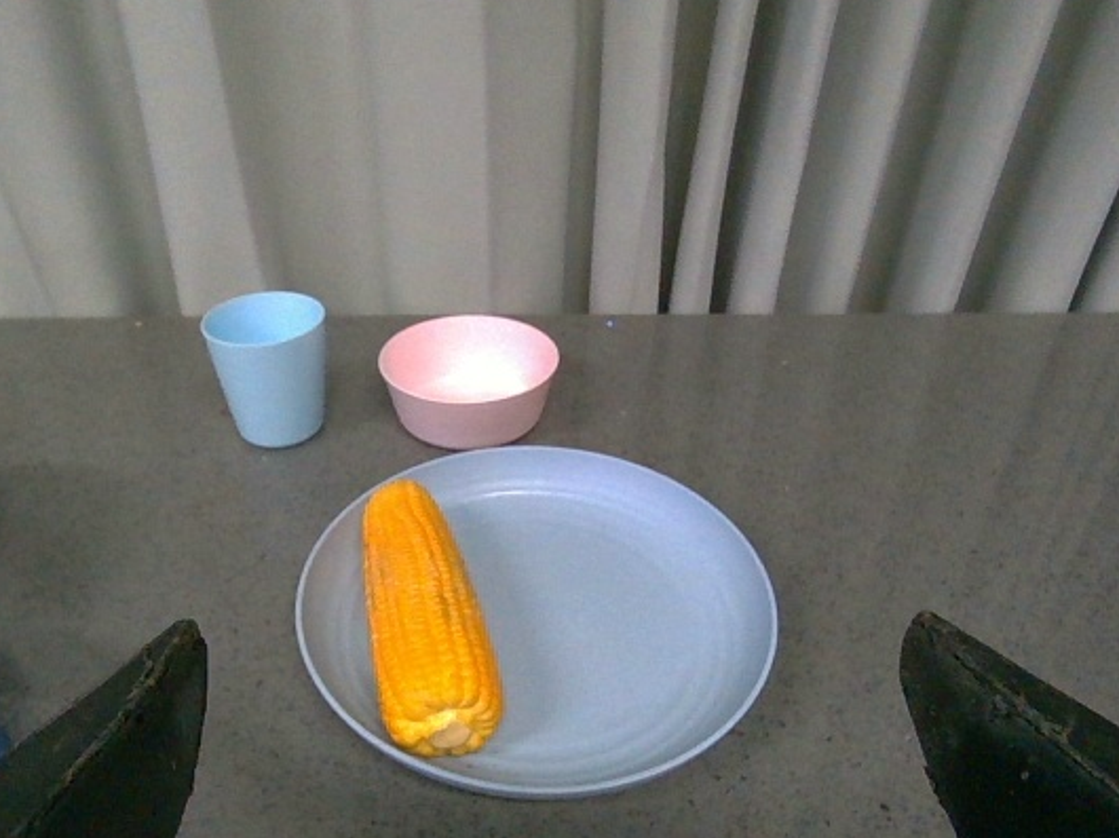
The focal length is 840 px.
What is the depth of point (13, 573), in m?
0.452
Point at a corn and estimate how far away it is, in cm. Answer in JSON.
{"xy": [442, 699], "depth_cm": 32.9}
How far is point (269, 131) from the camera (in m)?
0.647
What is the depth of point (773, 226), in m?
0.663
